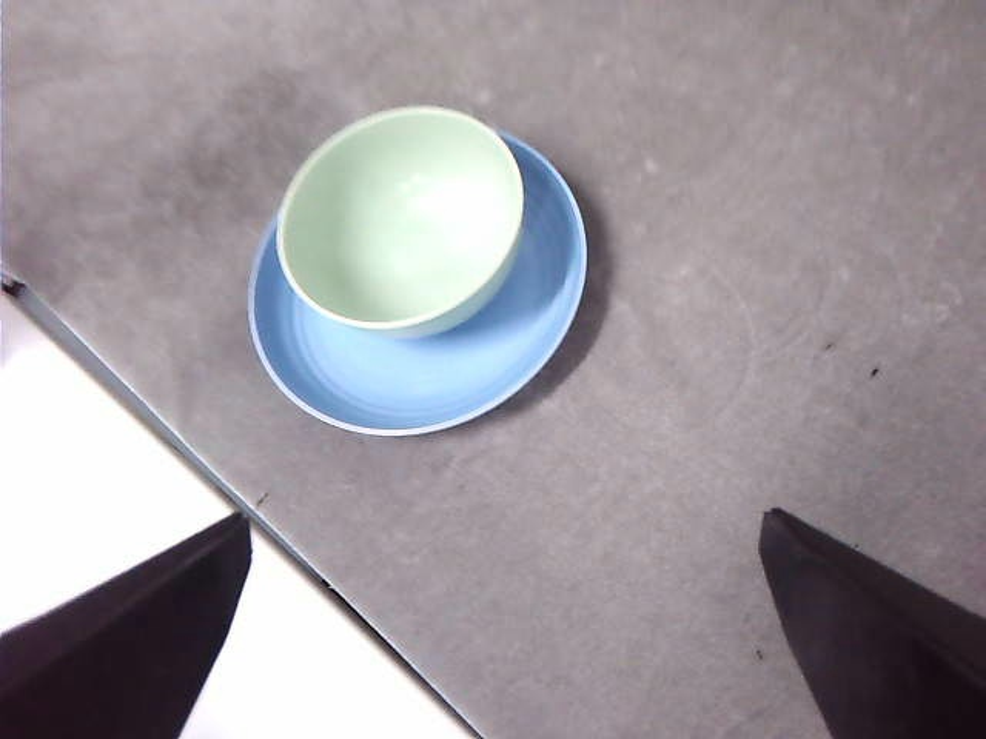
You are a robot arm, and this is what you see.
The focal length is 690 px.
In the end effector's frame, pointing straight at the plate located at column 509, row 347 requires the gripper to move down.
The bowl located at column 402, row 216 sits 335 millimeters from the gripper's fingertips.
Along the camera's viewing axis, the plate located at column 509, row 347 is 385 millimeters out.
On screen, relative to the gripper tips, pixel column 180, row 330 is higher.
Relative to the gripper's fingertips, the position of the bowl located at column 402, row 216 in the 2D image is higher.
